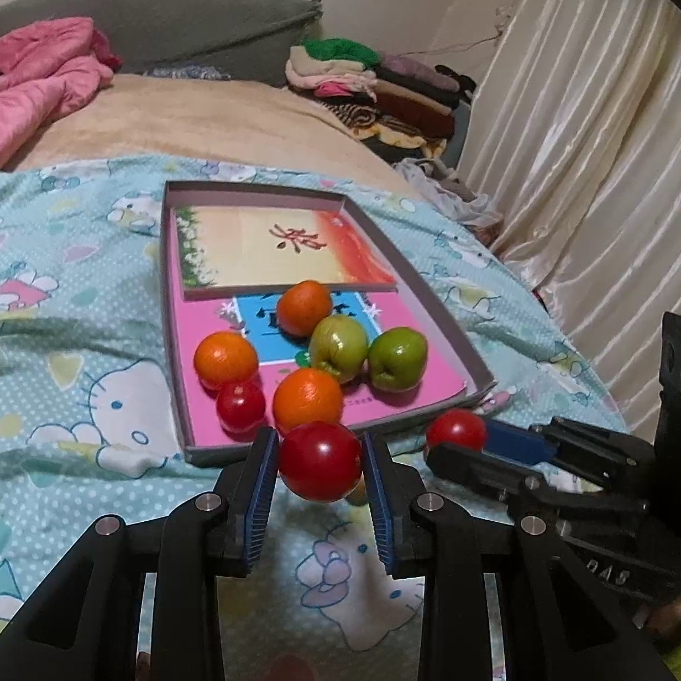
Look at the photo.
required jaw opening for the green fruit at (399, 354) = 4 centimetres.
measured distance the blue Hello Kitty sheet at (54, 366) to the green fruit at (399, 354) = 23 centimetres.
